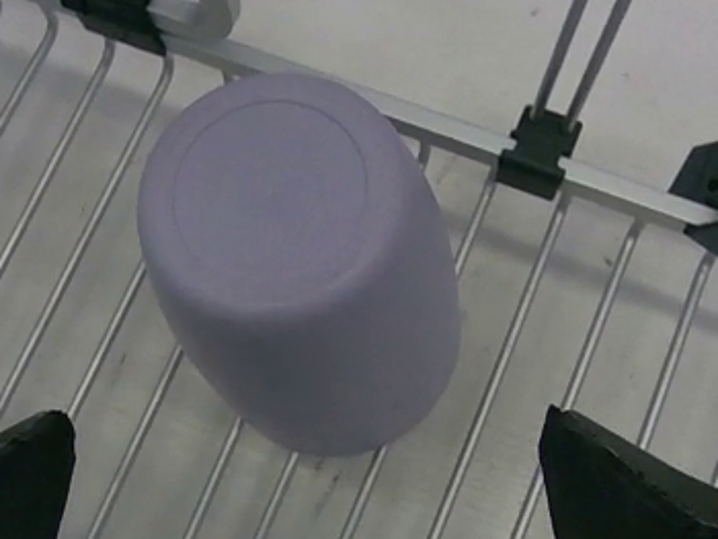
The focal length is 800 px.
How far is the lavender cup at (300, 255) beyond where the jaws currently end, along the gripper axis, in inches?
1.0 inches
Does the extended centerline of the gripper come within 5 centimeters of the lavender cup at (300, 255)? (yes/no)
Yes
